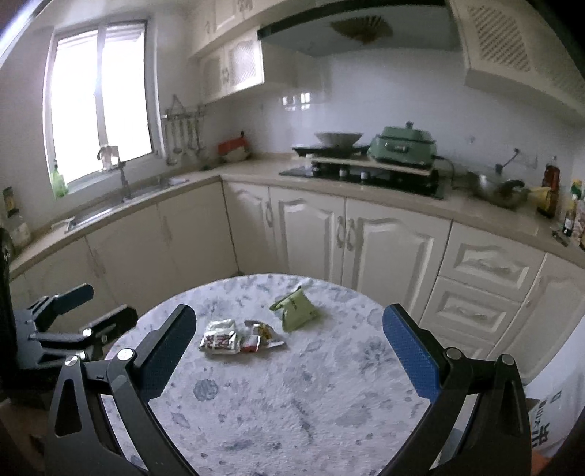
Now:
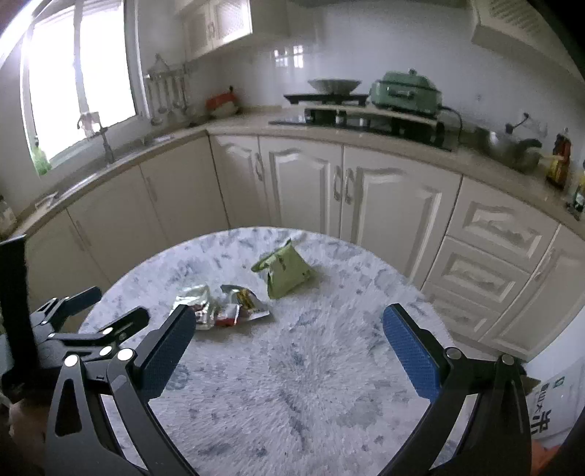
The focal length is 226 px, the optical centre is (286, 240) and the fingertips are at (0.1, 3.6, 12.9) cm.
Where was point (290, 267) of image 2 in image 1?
[300, 307]
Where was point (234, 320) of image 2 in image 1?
[256, 347]
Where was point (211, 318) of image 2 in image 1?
[237, 345]
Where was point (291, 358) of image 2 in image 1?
[300, 375]
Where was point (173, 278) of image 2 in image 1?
[201, 313]
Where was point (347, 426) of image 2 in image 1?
[343, 425]
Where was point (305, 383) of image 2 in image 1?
[311, 394]
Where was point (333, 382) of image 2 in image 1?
[333, 392]
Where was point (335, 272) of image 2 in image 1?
[335, 312]
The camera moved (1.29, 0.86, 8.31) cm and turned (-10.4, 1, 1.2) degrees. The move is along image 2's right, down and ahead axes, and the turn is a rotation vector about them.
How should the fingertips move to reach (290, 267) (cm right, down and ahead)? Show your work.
Same point in image 1: (300, 307)
Lens distortion: small
With the camera's turn undone = (300, 307) rotated by (10.4, -1, -1.2) degrees = (297, 264)
Parallax in x = 297 - 290 = 7 px, too small to triangulate
Depth ≈ 29.6 cm
Right of the camera = (x - centre x) · depth / focal length = (290 - 286) · 29.6 / 226 = 0.5 cm
Down from the camera = (y - centre y) · depth / focal length = (267 - 240) · 29.6 / 226 = 3.5 cm
Offset = (right, down, depth) - fingertips = (0.5, 3.5, 29.6) - (0.1, 3.6, 12.9) = (0.4, -0.1, 16.7) cm
Between the fingers? no
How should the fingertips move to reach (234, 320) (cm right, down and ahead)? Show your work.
Same point in image 1: (256, 347)
Lens distortion: small
With the camera's turn undone = (256, 347) rotated by (10.4, -1, -1.2) degrees = (256, 301)
Parallax in x = 256 - 234 = 22 px
Pixels from centre = 256 - 286 = -30 px
Depth = (focal length · move right - pixels from centre · move ahead) / parallax = (226 · 1.29 - (-30) · 8.31) / 22 = (291.54 - (-249.3)) / 22 = 540.84 / 22 = 24.6 cm
Right of the camera ≈ -6.0 cm
Down from the camera ≈ 9.3 cm
Offset = (right, down, depth) - fingertips = (-6.0, 9.3, 24.6) - (0.1, 3.6, 12.9) = (-6.1, 5.7, 11.7) cm
Between the fingers? no
